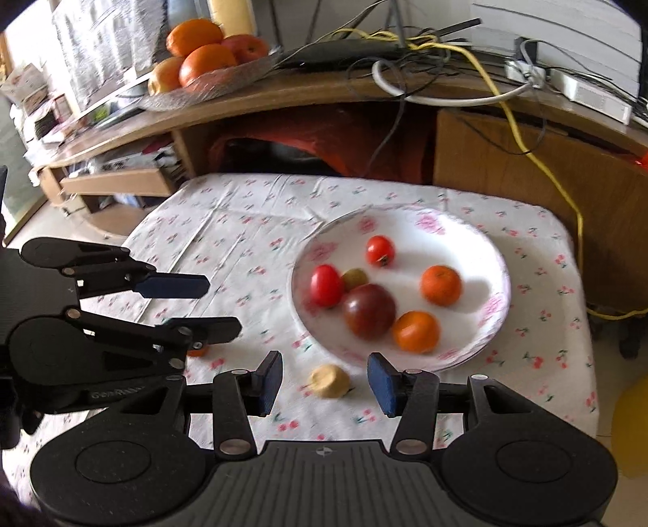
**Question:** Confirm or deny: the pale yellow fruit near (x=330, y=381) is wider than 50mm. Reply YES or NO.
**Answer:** NO.

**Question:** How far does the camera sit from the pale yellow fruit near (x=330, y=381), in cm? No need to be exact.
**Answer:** 20cm.

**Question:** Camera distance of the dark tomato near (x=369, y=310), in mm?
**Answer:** 210mm.

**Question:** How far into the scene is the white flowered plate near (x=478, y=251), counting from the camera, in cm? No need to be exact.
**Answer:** 25cm.

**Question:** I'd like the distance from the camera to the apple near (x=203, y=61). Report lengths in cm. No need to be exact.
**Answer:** 29cm.

